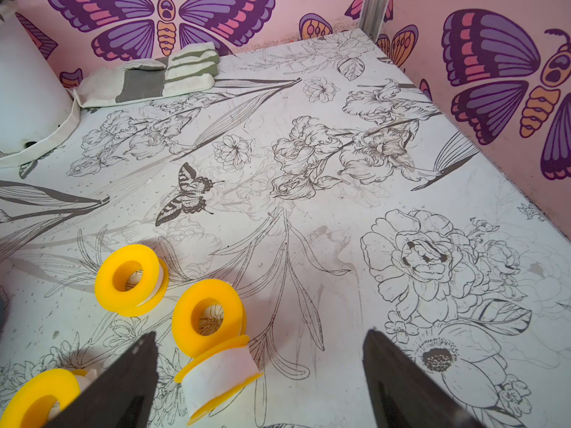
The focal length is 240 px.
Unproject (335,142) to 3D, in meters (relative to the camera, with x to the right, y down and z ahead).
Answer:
(0.065, -0.089, 0.329)

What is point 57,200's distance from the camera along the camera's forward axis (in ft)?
0.909

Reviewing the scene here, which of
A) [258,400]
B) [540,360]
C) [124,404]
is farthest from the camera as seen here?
[540,360]

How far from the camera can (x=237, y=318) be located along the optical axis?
193 millimetres

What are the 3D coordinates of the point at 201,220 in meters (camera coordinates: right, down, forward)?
(-0.097, 0.007, 0.266)

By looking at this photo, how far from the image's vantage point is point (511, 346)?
0.699 feet

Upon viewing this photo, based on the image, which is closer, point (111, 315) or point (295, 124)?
point (111, 315)

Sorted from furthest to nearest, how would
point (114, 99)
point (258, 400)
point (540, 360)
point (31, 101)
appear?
point (114, 99) → point (31, 101) → point (540, 360) → point (258, 400)

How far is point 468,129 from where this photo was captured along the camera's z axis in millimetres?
391

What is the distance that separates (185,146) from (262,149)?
10.9cm

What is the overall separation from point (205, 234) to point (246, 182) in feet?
0.255

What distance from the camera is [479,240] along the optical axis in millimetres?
259

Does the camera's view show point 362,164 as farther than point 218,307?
Yes

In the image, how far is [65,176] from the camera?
0.297 metres

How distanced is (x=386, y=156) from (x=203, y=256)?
249mm

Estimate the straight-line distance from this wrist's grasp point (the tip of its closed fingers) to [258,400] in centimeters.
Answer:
12.6

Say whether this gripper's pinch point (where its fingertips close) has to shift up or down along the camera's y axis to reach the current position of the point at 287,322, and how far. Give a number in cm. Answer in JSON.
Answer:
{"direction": "down", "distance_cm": 4.1}

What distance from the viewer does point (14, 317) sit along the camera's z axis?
20.8cm

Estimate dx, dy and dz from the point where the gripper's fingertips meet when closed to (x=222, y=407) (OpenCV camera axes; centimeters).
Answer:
(-3.9, 9.0, 8.8)

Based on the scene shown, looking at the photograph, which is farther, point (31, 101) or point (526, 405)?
point (31, 101)

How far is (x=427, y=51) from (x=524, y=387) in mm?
439

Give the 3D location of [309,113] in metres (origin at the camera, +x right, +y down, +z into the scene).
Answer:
(0.033, -0.138, 0.359)

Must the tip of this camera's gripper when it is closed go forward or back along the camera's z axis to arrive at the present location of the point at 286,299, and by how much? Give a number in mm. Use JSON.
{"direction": "forward", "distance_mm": 130}

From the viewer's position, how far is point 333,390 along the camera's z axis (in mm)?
193

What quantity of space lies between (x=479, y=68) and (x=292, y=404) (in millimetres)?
445

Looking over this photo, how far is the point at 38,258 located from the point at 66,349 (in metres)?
0.110

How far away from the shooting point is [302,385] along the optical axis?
0.193 metres
